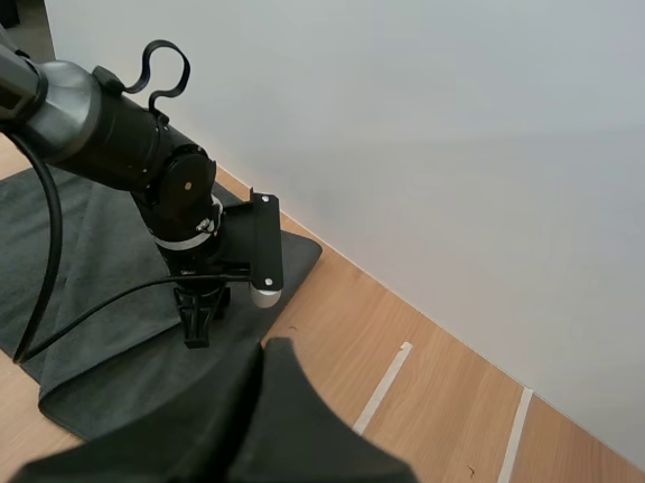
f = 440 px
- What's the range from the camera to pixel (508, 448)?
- approx. 512 mm
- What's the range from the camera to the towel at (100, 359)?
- approx. 433 mm
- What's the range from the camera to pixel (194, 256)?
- approx. 373 mm
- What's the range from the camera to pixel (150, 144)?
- approx. 290 mm
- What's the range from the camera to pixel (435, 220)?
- approx. 518 mm
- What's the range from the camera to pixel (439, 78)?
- approx. 425 mm
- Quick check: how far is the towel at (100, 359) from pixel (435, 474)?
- approx. 372 mm
